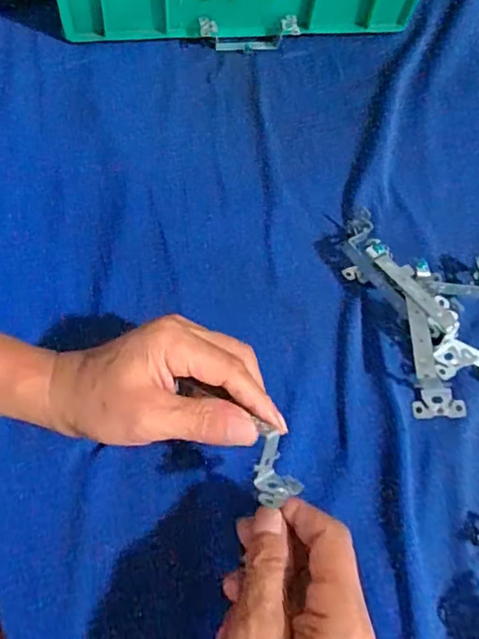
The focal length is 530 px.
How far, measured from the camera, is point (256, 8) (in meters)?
0.508

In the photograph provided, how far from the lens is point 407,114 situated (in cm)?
50.7

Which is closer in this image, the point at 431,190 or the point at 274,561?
the point at 274,561

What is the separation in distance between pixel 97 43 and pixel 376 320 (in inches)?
15.69

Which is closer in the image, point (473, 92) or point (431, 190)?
point (431, 190)

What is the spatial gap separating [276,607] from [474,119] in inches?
18.18

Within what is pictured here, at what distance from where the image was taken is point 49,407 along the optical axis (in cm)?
32.5

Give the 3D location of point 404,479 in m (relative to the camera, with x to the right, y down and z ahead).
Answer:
(0.102, 0.093, 0.386)

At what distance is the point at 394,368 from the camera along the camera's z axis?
16.20 inches

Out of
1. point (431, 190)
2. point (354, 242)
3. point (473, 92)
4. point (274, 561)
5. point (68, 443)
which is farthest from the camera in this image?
point (473, 92)

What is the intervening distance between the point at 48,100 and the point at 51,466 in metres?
0.341

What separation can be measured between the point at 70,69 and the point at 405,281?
388 millimetres

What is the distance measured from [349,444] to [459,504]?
7.1 centimetres

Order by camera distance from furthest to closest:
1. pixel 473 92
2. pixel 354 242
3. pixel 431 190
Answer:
pixel 473 92
pixel 431 190
pixel 354 242

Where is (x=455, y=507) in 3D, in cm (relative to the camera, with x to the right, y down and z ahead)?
(13.1, 10.8, 38.4)

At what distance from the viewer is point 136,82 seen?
506mm

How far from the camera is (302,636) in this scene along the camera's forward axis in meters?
0.280

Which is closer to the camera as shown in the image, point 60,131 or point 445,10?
point 60,131

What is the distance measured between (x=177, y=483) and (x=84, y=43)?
438 mm

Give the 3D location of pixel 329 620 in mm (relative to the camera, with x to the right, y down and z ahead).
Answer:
(37, 126, 280)

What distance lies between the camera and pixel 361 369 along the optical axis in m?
0.412

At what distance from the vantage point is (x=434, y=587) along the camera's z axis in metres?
0.370

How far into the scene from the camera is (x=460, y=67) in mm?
553
